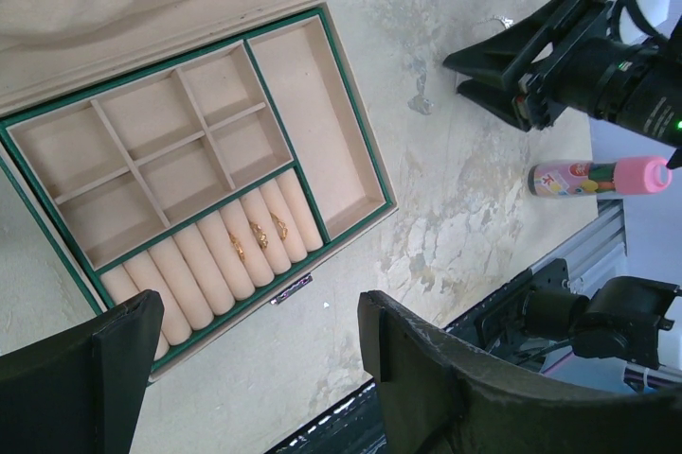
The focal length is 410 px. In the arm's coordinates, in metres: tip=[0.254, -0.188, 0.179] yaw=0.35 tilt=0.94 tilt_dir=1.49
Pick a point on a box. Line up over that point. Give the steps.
Box: pixel (172, 127)
Spot straight below the gripper: (179, 270)
Error right in the image ≈ -0.002 m
Error up in the image ≈ 0.087 m
Image right, in the arm's axes = (cos(yaw), sin(yaw)) = (cos(0.35), sin(0.35)) = (0.939, 0.343)
Image up, in the arm's axes = (-sin(yaw), cos(yaw)) = (-0.343, 0.939)
Move = error right · image right + error up · image up = -0.002 · (0.939, 0.343) + 0.087 · (-0.343, 0.939) = (-0.032, 0.081) m
Goal = tip + move = (0.254, -0.188) + (-0.032, 0.081) = (0.222, -0.107) m
Length of the move = √((-0.032)² + 0.081²) = 0.087 m
Lined up already (within 0.02 m)? 0.087 ≥ 0.02, so no
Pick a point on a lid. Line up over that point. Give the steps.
Lid: pixel (27, 49)
Spot straight below the gripper: (179, 270)
Error right in the image ≈ -0.076 m
Error up in the image ≈ 0.106 m
Image right, in the arm's axes = (cos(yaw), sin(yaw)) = (cos(0.35), sin(0.35)) = (0.939, 0.343)
Image up, in the arm's axes = (-sin(yaw), cos(yaw)) = (-0.343, 0.939)
Move = error right · image right + error up · image up = -0.076 · (0.939, 0.343) + 0.106 · (-0.343, 0.939) = (-0.108, 0.073) m
Goal = tip + move = (0.254, -0.188) + (-0.108, 0.073) = (0.146, -0.115) m
Length of the move = √((-0.108)² + 0.073²) = 0.130 m
Lined up already (within 0.02 m)? 0.130 ≥ 0.02, so no
